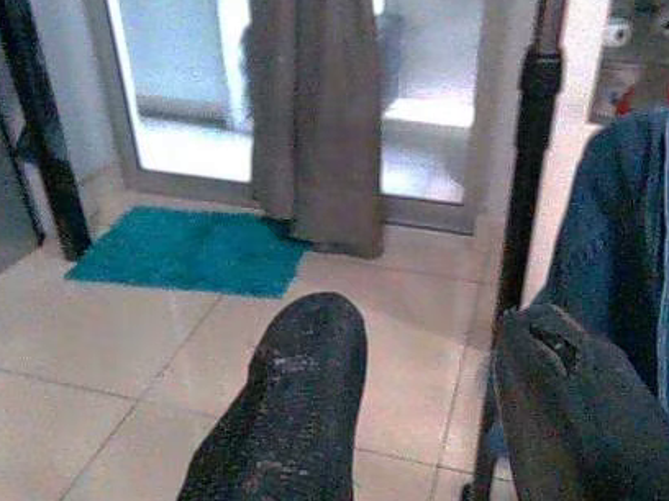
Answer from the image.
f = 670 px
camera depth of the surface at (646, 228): 0.3 meters.
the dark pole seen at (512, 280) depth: 0.6 meters.
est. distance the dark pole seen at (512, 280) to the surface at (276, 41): 0.8 meters.
